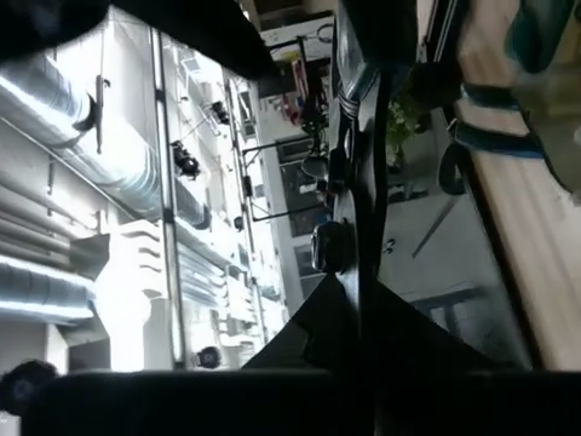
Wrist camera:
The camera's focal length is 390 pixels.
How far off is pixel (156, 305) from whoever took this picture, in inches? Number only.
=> 98.7
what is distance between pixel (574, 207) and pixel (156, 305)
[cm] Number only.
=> 245.3
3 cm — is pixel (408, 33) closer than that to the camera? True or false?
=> false
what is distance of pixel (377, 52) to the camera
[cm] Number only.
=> 8.3
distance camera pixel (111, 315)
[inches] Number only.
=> 85.5
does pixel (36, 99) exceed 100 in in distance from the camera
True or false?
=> false
